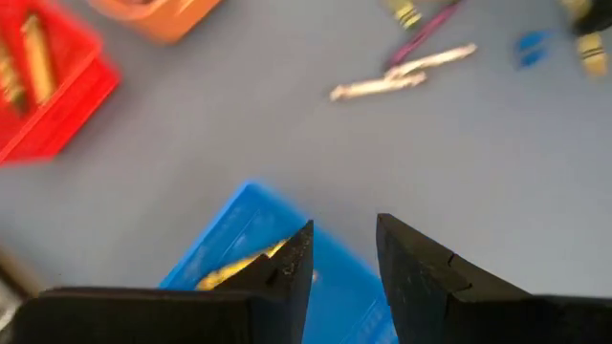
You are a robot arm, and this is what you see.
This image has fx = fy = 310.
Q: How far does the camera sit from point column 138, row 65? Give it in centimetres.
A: Roughly 26.2cm.
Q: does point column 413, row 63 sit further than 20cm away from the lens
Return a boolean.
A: True
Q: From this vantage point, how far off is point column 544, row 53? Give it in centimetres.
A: The depth is 28.2cm.
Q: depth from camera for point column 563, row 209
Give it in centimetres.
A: About 27.4cm.
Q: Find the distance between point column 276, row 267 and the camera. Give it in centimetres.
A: 6.7cm.
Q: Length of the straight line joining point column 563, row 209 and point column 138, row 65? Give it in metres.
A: About 0.394m, straight-line.
